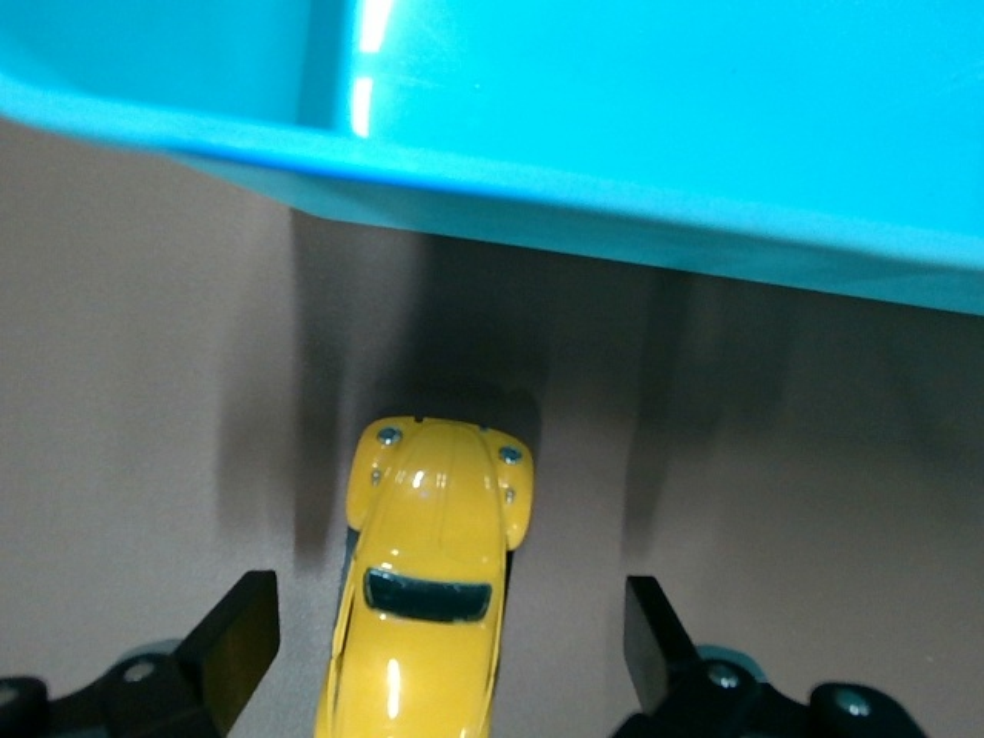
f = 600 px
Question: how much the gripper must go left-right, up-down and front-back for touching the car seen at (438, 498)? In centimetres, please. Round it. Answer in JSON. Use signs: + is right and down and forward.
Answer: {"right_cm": 0, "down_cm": -3, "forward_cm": -1}

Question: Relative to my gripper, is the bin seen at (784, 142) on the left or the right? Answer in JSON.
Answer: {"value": "right"}

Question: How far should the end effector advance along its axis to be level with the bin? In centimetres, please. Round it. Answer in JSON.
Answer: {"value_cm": 4}

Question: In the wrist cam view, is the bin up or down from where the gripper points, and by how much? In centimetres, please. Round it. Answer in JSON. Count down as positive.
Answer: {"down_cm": -13}

